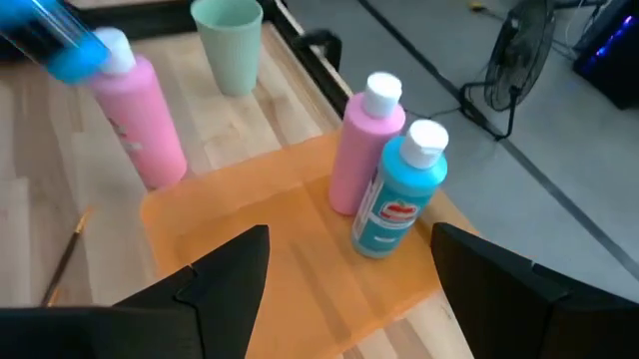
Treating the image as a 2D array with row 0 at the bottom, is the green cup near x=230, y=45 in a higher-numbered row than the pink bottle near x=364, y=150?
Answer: yes
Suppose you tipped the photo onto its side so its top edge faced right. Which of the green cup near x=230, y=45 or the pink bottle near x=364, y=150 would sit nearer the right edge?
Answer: the green cup
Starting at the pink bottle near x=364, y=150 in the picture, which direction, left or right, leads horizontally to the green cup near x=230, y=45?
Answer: left
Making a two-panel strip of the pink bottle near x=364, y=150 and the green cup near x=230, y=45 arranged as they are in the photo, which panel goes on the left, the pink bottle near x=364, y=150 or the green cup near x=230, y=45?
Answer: the green cup
